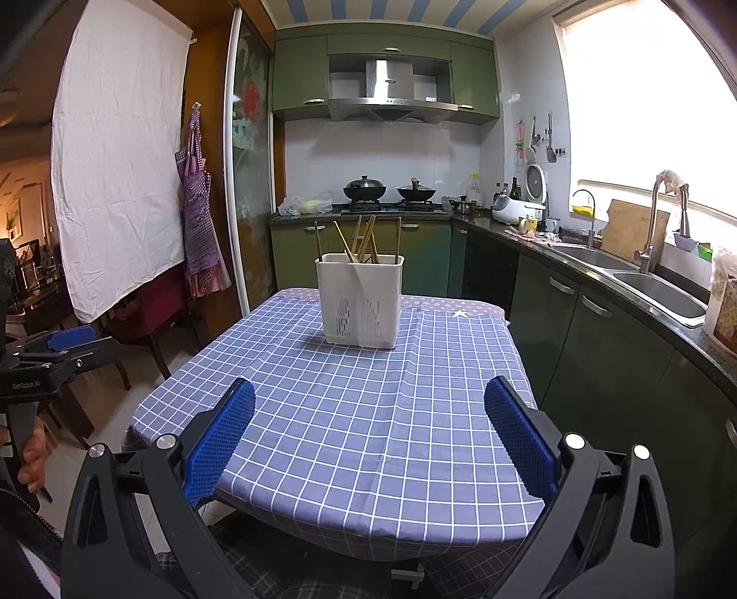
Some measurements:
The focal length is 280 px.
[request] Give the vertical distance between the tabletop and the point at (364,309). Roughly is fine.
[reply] 8 cm
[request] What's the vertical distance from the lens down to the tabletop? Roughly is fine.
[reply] 28 cm
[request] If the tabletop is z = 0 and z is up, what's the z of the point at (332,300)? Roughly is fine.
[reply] 9 cm
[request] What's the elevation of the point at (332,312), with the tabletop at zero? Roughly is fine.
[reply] 7 cm
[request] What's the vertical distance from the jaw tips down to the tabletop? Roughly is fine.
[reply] 20 cm
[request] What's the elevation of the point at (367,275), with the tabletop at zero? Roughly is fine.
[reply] 14 cm
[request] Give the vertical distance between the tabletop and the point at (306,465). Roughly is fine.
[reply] 0 cm
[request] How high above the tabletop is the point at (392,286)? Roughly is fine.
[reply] 12 cm
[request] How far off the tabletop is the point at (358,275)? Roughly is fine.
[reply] 14 cm
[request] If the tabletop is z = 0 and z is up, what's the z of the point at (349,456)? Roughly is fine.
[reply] 0 cm
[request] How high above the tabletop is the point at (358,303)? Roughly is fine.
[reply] 9 cm
